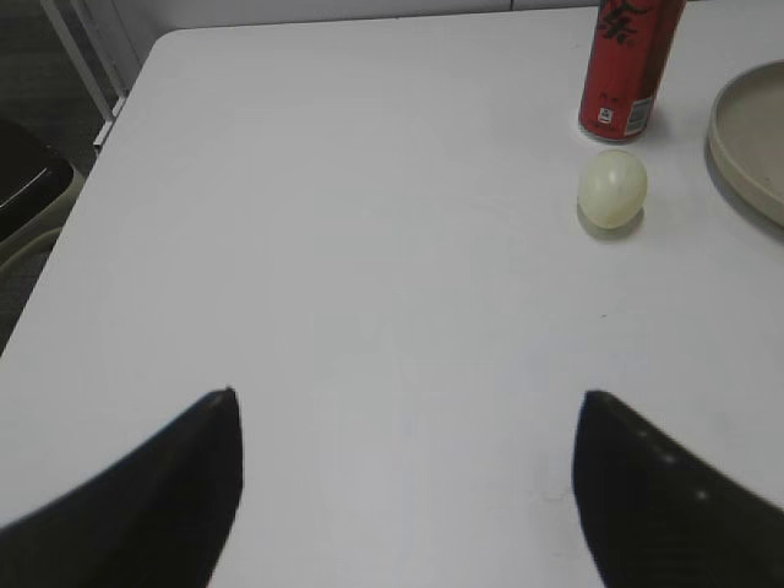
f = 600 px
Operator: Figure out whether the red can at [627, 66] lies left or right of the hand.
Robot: Right for the red can at [627, 66].
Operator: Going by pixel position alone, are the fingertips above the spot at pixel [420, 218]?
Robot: No.
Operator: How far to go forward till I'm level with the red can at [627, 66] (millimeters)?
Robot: Something like 358 millimeters.
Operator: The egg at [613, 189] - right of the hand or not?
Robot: yes
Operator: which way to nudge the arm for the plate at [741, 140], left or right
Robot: For the plate at [741, 140], it's right.
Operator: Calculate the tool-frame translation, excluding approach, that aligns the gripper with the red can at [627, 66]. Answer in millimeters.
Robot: Shift 163 millimeters right and 55 millimeters up.
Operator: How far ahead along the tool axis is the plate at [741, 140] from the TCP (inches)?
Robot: Estimated 14.1 inches.
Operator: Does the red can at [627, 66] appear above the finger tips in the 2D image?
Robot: Yes.
